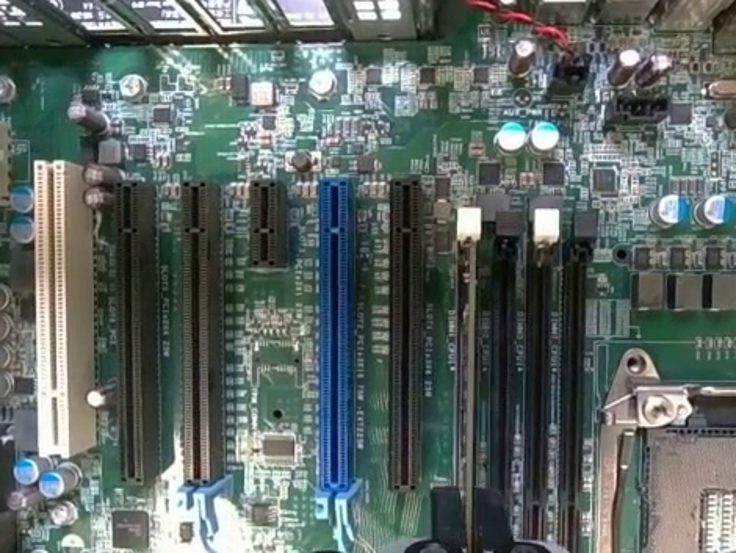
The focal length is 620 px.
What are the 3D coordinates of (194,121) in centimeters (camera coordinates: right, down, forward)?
(-5.2, -4.7, 19.5)

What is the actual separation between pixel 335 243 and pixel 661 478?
0.118 meters

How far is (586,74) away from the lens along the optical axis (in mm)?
167

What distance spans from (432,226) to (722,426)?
10.3 centimetres

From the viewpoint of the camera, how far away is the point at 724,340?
0.171 metres

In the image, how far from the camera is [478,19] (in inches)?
7.23

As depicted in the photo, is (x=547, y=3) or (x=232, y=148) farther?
(x=232, y=148)

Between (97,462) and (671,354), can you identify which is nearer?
(671,354)

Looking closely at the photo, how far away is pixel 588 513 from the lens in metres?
0.174

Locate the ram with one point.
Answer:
(469, 404)

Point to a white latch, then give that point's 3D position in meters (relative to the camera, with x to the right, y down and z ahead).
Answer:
[469, 224], at (0.027, -0.014, 0.164)

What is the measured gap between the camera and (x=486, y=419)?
0.179 metres

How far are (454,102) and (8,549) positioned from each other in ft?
0.635

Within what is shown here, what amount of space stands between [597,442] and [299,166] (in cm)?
12.0

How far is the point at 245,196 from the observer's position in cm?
19.3

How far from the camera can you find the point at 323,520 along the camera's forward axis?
18.7 centimetres

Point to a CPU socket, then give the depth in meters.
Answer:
[732, 484], 0.168 meters

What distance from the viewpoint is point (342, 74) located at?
7.45 inches

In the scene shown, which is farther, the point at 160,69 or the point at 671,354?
the point at 160,69

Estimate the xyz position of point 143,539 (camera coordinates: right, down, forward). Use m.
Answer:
(-0.071, 0.083, 0.194)
